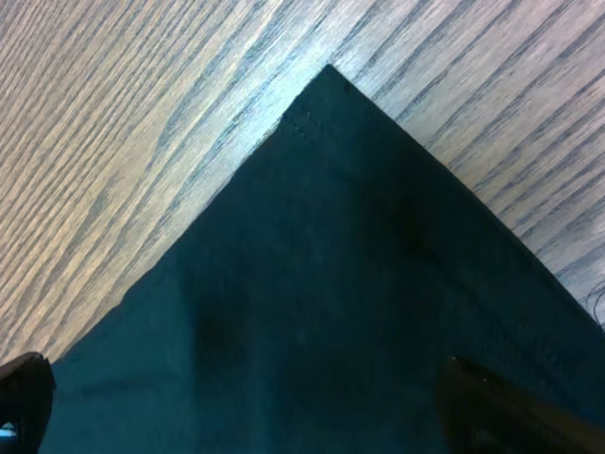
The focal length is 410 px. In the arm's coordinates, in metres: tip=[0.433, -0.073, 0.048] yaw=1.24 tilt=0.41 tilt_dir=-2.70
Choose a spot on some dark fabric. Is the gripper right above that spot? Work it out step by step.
Dark fabric: pixel (344, 275)
Where the gripper would land: (287, 303)
Gap right in the image ≈ 0.019 m
Gap up in the image ≈ 0.012 m
Image right, in the arm's axes = (cos(yaw), sin(yaw)) = (cos(1.24), sin(1.24)) = (0.325, 0.946)
Image up, in the arm's axes = (-sin(yaw), cos(yaw)) = (-0.946, 0.325)
Move = gap right · image right + gap up · image up = 0.019 · (0.325, 0.946) + 0.012 · (-0.946, 0.325) = (-0.005, 0.022) m
Target = tip + move = (0.433, -0.073) + (-0.005, 0.022) = (0.428, -0.051) m
Distance to move = √((-0.005)² + 0.022²) = 0.023 m
Lined up (within 0.02 m)? 0.023 ≥ 0.02, so no
